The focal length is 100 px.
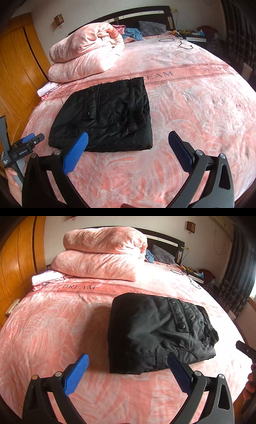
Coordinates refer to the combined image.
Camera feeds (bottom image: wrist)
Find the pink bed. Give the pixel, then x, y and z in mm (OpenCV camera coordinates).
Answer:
[48,328], at (-264, 11, 248)

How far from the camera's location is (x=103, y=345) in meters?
0.245

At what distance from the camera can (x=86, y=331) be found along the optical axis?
266 millimetres

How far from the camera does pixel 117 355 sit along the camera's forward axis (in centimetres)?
16.5

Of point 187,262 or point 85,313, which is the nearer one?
point 85,313

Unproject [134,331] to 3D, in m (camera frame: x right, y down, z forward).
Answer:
(0.012, 0.014, 0.190)

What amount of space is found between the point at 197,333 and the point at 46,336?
1.468ft

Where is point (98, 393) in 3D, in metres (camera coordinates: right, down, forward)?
(-0.063, 0.145, 0.164)

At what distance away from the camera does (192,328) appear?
229mm

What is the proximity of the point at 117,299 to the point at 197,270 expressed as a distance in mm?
2273

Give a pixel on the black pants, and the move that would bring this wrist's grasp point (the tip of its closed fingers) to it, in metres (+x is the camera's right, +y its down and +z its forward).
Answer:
(160, 332), offset (0.072, -0.017, 0.079)

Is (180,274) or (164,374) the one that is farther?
(180,274)

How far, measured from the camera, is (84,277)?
1.676 ft

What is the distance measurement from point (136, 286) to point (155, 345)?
1.316 ft

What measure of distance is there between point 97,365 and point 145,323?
14.5 centimetres

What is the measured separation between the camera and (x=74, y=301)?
0.357 m

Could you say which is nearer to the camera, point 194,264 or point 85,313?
point 85,313

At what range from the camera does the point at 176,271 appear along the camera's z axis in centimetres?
108.0

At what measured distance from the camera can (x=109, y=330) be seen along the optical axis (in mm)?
207
